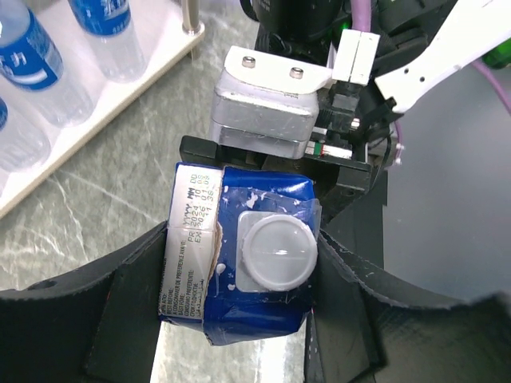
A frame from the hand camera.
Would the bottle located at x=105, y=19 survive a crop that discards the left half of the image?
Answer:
no
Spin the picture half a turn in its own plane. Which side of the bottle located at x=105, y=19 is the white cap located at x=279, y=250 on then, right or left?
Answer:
left
